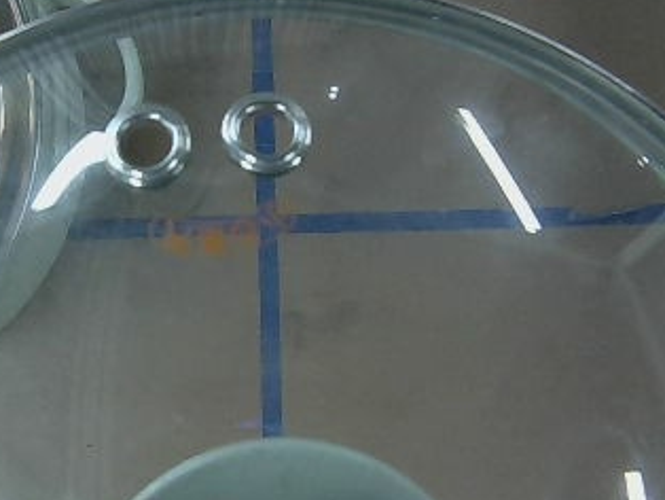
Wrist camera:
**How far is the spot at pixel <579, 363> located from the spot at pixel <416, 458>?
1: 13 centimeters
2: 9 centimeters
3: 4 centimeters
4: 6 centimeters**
2

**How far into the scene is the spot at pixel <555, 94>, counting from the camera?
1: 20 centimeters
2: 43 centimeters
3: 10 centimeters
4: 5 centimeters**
1

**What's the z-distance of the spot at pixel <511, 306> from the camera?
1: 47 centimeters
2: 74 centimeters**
1

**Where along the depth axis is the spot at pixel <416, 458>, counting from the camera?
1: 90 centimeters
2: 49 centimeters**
2

